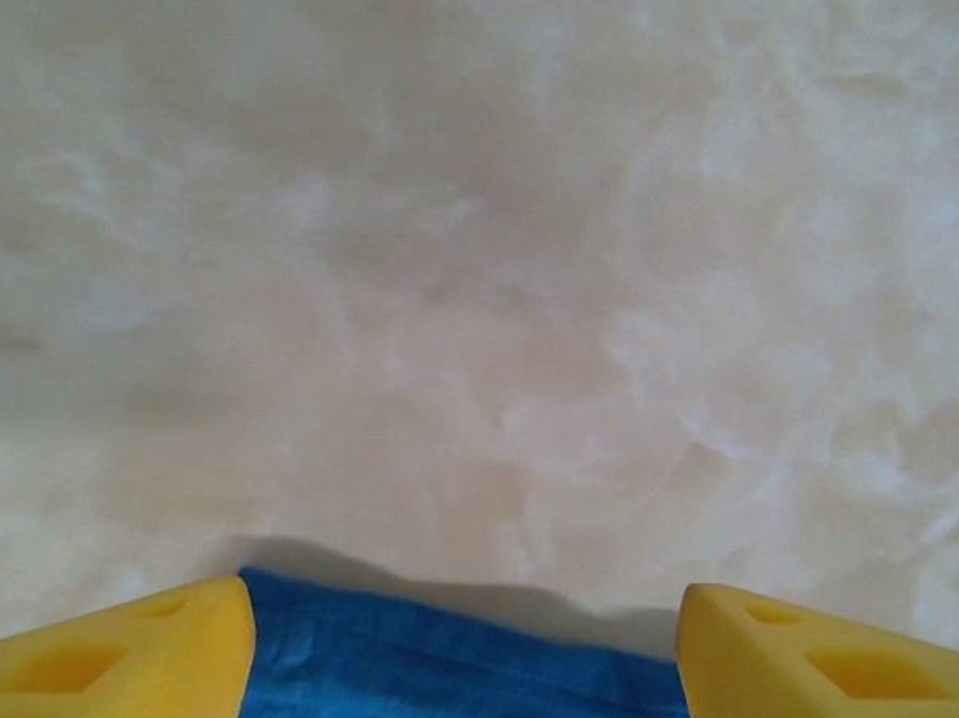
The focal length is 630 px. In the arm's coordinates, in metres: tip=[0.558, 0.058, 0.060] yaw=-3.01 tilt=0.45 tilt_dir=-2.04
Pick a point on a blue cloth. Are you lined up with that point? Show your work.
Blue cloth: pixel (366, 677)
Spot straight below the gripper: (415, 530)
Error right in the picture ≈ -0.011 m
Error up in the picture ≈ -0.026 m
Picture right, in the arm's axes = (cos(yaw), sin(yaw)) = (cos(-3.01), sin(-3.01)) = (-0.991, -0.131)
Picture up, in the arm's axes = (-sin(yaw), cos(yaw)) = (0.131, -0.991)
Move = error right × picture right + error up × picture up = -0.011 × (-0.991, -0.131) + (-0.026) × (0.131, -0.991) = (0.007, 0.027) m
Goal = tip + move = (0.558, 0.058) + (0.007, 0.027) = (0.565, 0.085) m
Distance to move = √(0.007² + 0.027²) = 0.028 m
Lined up (within 0.02 m)? 0.028 ≥ 0.02, so no
